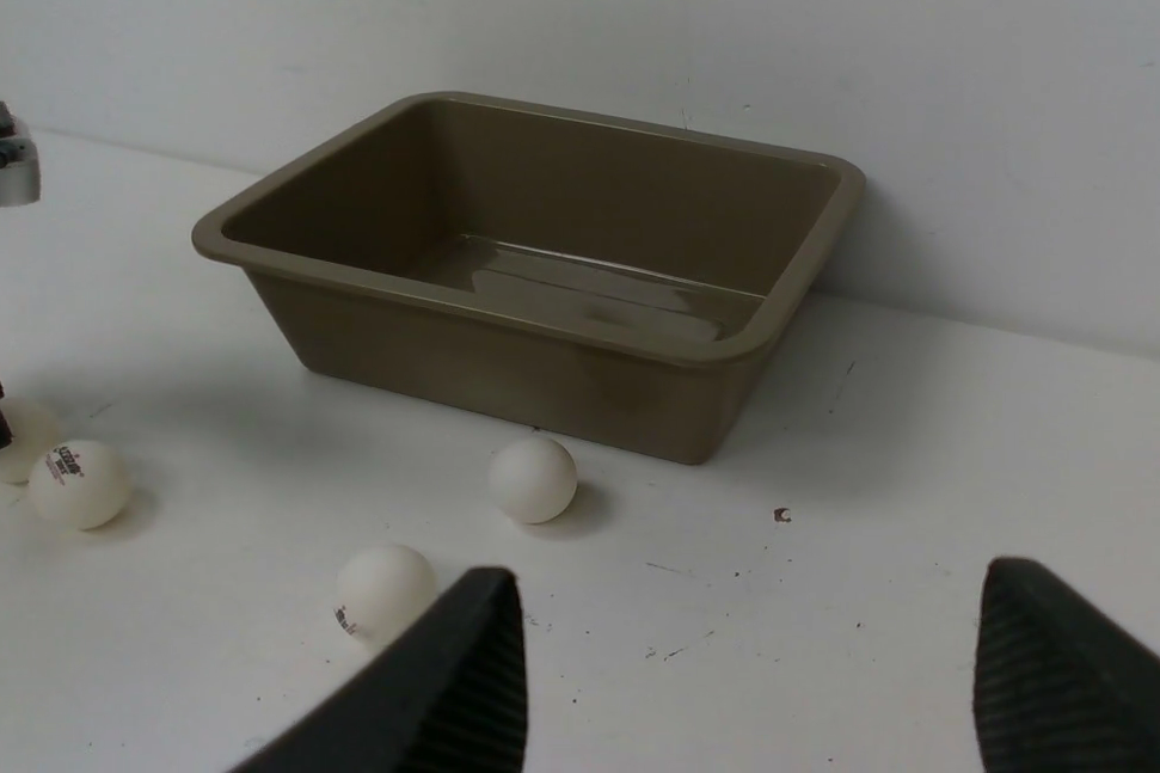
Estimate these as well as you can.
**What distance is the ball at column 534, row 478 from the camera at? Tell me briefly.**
That's 49.5 centimeters.

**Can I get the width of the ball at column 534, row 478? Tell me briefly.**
I'd say 4.0 centimeters.

